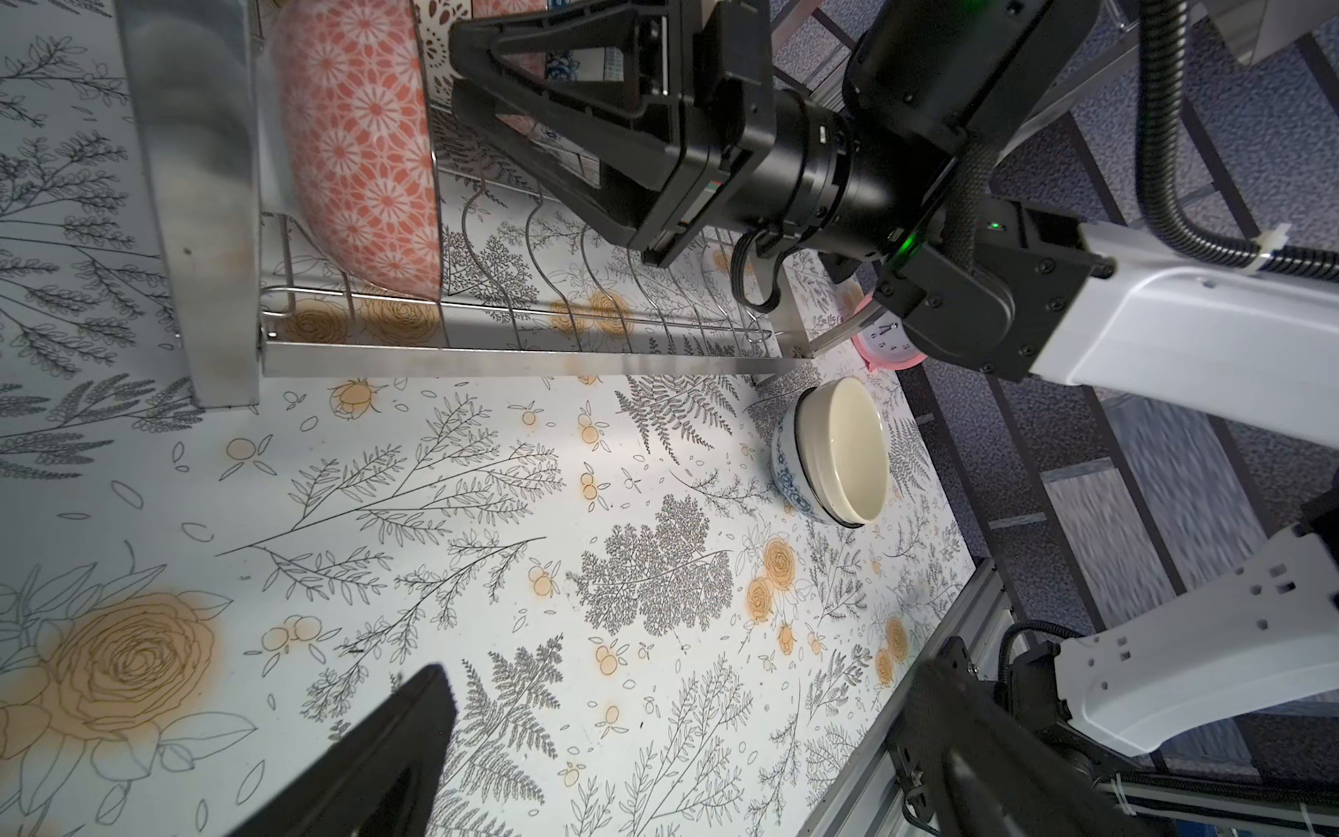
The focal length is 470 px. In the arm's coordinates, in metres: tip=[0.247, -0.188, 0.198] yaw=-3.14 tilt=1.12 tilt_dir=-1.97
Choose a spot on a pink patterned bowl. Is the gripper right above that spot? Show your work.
Pink patterned bowl: pixel (363, 144)
Spot straight below the gripper: (432, 689)
Error right in the image ≈ -0.089 m
Error up in the image ≈ 0.147 m
Image right, in the arm's axes = (cos(yaw), sin(yaw)) = (cos(-3.14), sin(-3.14)) = (-1.000, -0.002)
Image up, in the arm's axes = (-sin(yaw), cos(yaw)) = (0.002, -1.000)
Move = error right × image right + error up × image up = -0.089 × (-1.000, -0.002) + 0.147 × (0.002, -1.000) = (0.089, -0.147) m
Goal = tip + move = (0.247, -0.188) + (0.089, -0.147) = (0.336, -0.335) m
Length of the move = √(0.089² + (-0.147)²) = 0.172 m
Lined up (within 0.02 m)? 0.172 ≥ 0.02, so no
